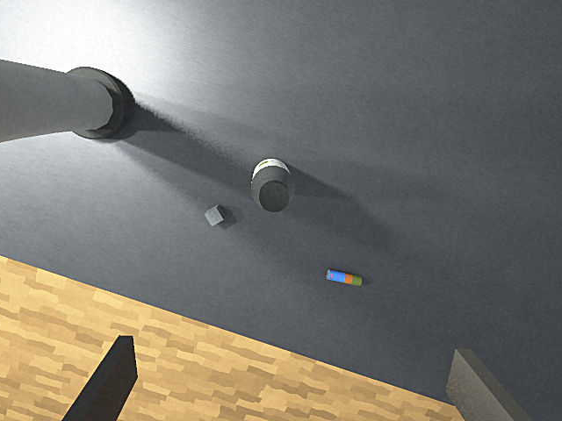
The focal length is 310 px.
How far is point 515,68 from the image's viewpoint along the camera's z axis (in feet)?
1.384

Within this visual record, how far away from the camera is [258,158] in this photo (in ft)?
1.419

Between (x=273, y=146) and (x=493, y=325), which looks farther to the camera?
(x=493, y=325)

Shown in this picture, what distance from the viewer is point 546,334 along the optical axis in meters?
0.534

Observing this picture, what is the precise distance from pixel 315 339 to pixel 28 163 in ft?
1.667

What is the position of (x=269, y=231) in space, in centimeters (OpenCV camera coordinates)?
(-1.9, 3.2, 46.3)

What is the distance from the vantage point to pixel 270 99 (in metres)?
0.413

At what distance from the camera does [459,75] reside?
1.378ft

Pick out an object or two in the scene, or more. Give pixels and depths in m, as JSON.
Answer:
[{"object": "cube", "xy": [214, 215], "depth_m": 0.431}, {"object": "bottle", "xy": [272, 189], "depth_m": 0.307}, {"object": "battery", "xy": [343, 277], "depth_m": 0.474}]

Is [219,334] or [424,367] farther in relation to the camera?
[219,334]

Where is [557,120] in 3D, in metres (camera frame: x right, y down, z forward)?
(0.357, -0.117, 0.443)

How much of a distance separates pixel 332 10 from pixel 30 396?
192.8 centimetres

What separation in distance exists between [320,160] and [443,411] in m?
1.587

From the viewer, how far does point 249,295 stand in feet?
1.605

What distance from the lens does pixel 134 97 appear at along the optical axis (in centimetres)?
40.1

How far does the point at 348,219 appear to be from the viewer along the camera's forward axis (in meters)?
0.464

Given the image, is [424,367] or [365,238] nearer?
[365,238]

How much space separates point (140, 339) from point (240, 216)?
1.160m
